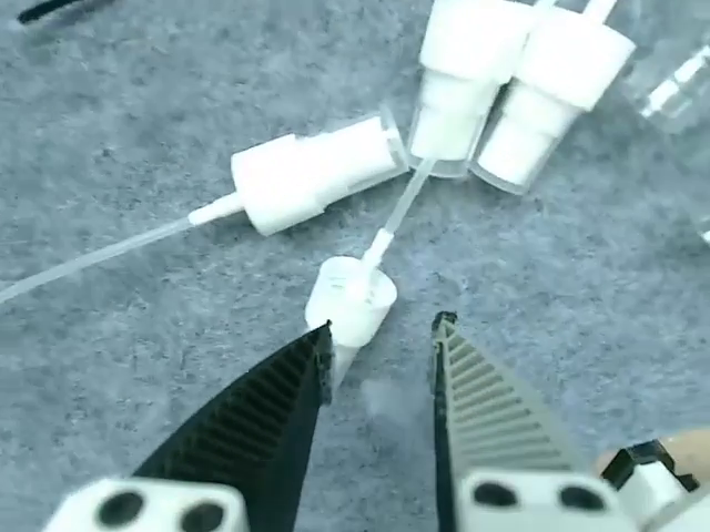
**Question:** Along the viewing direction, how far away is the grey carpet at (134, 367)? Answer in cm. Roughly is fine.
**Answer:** 17 centimetres

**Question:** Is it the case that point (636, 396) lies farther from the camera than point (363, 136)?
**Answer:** yes

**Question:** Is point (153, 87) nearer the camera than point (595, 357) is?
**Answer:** yes

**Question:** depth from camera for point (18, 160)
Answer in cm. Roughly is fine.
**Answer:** 14 centimetres

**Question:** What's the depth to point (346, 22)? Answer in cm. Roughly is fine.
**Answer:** 12 centimetres

